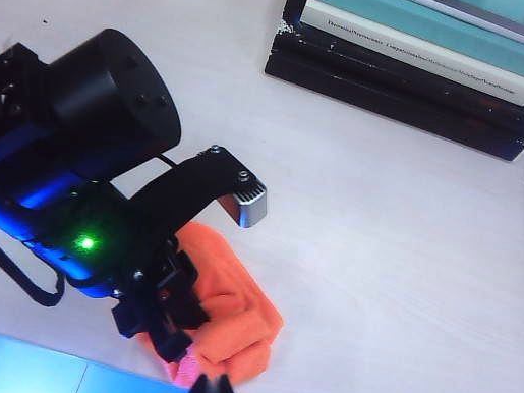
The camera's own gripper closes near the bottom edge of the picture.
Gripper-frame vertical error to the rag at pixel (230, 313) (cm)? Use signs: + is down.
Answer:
17.5
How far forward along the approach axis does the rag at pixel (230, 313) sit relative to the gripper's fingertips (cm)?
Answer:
19.2
